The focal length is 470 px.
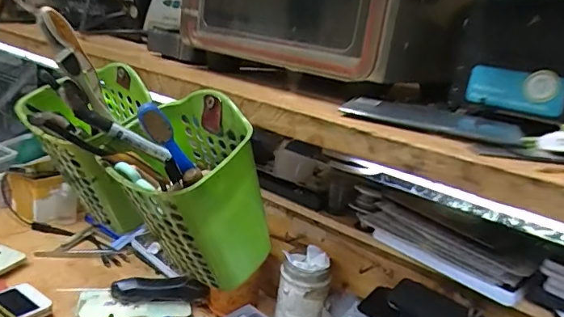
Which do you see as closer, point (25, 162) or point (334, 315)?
point (334, 315)

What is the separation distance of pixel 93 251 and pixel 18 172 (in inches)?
8.91

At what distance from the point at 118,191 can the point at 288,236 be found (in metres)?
0.362

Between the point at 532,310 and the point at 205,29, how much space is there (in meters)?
0.430

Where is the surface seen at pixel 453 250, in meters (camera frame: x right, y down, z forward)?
(0.187, 0.100, 0.502)

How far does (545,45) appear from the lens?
29.8cm

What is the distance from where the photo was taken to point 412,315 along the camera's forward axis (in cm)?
55.9

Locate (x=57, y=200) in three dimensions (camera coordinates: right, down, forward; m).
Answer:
(-0.440, 0.082, 0.921)

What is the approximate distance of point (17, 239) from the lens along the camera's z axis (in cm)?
84.0

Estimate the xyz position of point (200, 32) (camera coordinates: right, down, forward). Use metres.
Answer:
(-0.073, -0.113, 0.423)

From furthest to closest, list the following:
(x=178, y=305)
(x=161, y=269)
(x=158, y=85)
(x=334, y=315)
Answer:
(x=161, y=269)
(x=178, y=305)
(x=334, y=315)
(x=158, y=85)

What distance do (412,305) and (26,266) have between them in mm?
603

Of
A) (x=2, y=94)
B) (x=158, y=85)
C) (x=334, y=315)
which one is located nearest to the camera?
(x=158, y=85)

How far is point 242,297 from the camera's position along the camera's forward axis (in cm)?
73.1

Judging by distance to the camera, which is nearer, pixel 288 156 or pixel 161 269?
pixel 288 156

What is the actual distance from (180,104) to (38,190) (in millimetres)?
671

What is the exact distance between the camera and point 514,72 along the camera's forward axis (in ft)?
1.021

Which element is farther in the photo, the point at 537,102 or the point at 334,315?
the point at 334,315

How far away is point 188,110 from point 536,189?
248 millimetres

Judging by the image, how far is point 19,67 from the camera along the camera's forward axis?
1.544 m

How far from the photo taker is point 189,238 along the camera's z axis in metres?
0.312

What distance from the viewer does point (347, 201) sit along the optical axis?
0.641 meters

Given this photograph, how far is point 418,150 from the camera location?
24.8 centimetres
